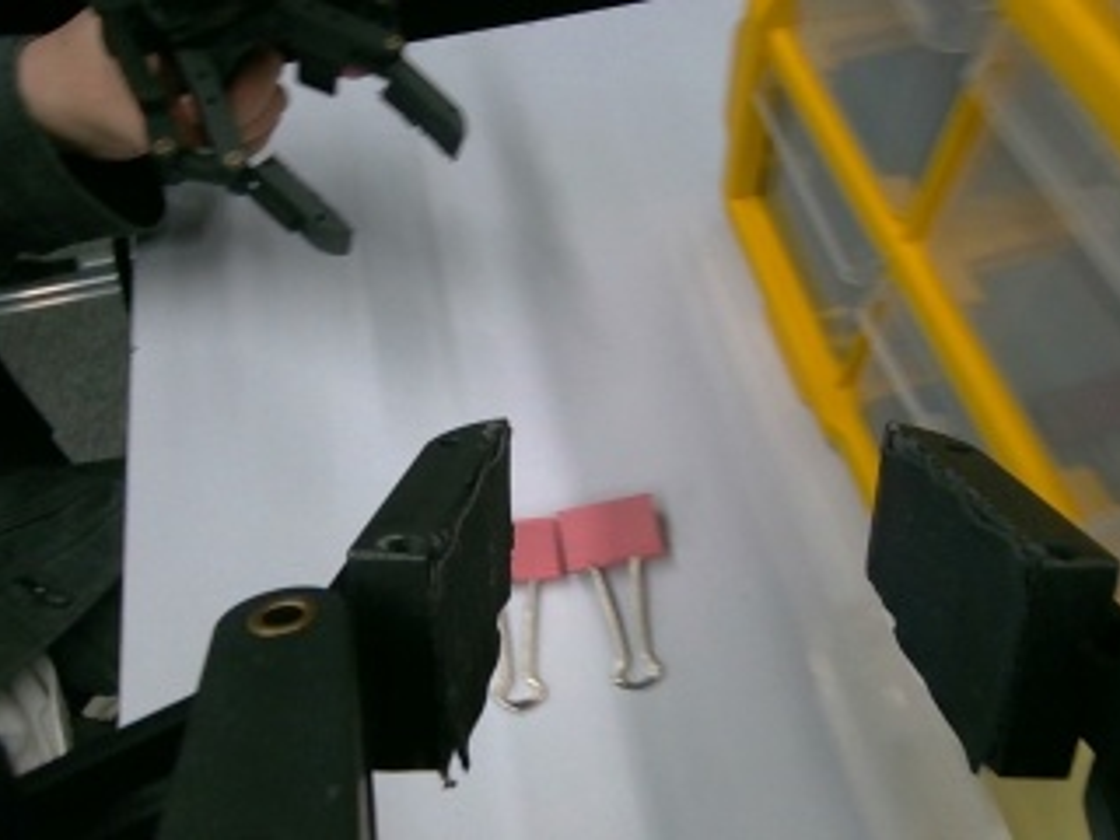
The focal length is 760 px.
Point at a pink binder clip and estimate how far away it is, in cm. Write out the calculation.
Pixel: (610, 530)
Endpoints: (605, 501), (642, 687)
Apparent span = √((642 − 605)² + (687 − 501)²) = 190 px
Physical span ≈ 7.6 cm
Depth = focal length × physical span ÷ apparent span = 760 × 7.6 ÷ 190 = 30.4 cm
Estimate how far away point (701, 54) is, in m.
0.49
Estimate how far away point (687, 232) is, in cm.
41.8
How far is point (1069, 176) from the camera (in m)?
0.17
